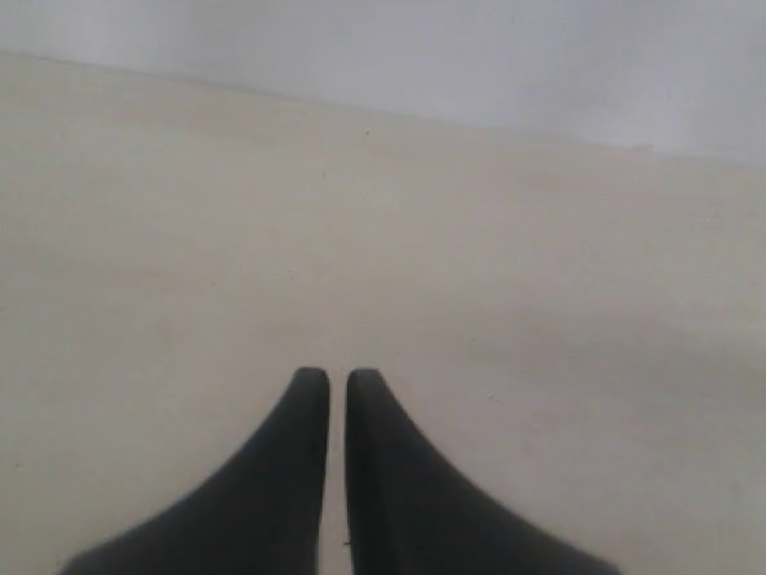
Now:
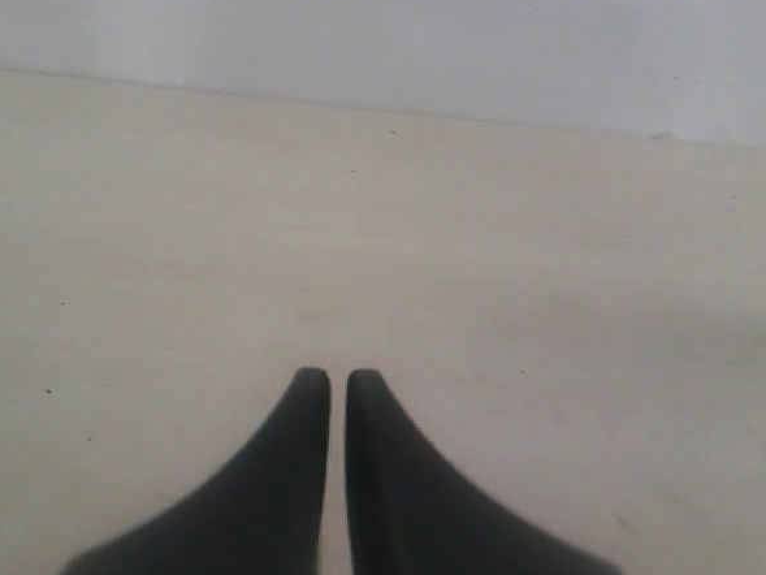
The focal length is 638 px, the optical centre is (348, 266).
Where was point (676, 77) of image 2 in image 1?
[659, 93]
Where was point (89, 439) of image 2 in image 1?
[18, 472]
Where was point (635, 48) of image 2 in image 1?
[619, 61]
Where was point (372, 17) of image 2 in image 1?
[351, 13]
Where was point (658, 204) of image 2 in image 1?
[634, 225]
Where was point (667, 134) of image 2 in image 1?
[646, 150]
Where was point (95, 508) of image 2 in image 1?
[20, 553]
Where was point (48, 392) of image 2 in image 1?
out of view
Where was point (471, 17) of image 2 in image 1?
[454, 20]
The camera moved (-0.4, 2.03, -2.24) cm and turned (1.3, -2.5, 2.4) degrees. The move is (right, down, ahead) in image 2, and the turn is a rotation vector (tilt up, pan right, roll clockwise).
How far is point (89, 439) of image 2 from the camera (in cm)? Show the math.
In image 1: (18, 472)
Lens distortion: small
Corrected for the turn = (18, 472) rotated by (-1.3, 2.5, -2.4) degrees = (59, 497)
Disparity in y = 497 - 439 = 58 px
Pixels from centre = 497 - 266 = 231 px
Depth = (focal length · move down - pixels from centre · move ahead) / disparity = (638 · 2.03 - 231 · (-2.24)) / 58 = (1295.14 - (-517.44)) / 58 = 1812.58 / 58 = 31.3 cm
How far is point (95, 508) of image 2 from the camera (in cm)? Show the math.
In image 1: (20, 553)
Lens distortion: small
Corrected for the turn = (20, 553) rotated by (-1.3, 2.5, -2.4) degrees = (64, 577)
Disparity in y = 577 - 508 = 69 px
Pixels from centre = 577 - 266 = 311 px
Depth = (focal length · move down - pixels from centre · move ahead) / disparity = (638 · 2.03 - 311 · (-2.24)) / 69 = (1295.14 - (-696.64)) / 69 = 1991.78 / 69 = 28.9 cm
